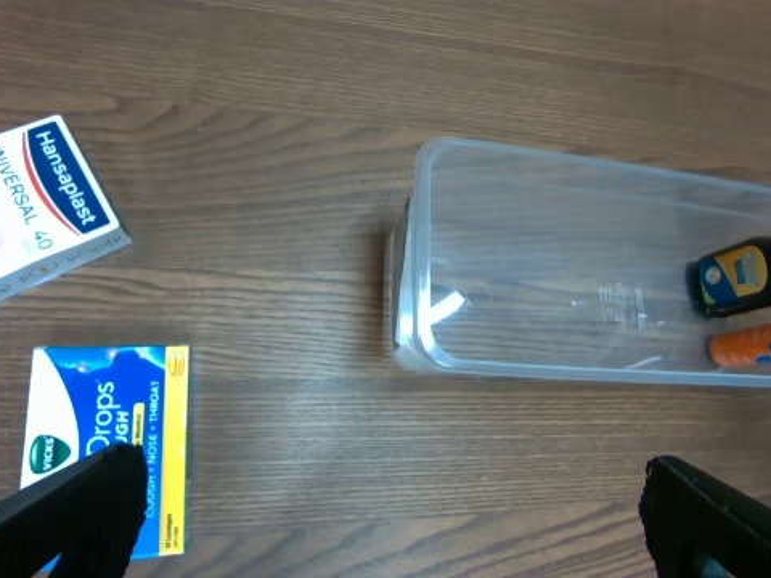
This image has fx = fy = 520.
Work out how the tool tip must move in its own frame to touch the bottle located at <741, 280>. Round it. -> 26 centimetres to the right, 9 centimetres down and 28 centimetres forward
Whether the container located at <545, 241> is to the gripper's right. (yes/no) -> yes
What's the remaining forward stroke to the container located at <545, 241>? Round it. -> 32 centimetres
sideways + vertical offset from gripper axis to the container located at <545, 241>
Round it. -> 12 centimetres to the right and 7 centimetres down
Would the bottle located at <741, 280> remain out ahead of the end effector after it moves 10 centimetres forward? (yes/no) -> yes
